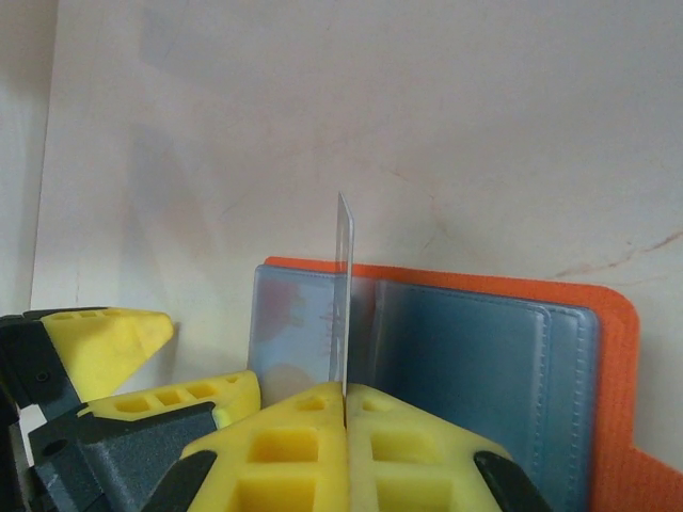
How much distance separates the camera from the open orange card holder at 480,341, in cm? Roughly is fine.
11 cm
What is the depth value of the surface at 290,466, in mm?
61 mm
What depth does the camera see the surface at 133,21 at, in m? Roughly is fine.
0.35 m
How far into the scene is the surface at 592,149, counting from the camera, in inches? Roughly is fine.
4 in
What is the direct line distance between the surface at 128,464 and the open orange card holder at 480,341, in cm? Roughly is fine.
10 cm
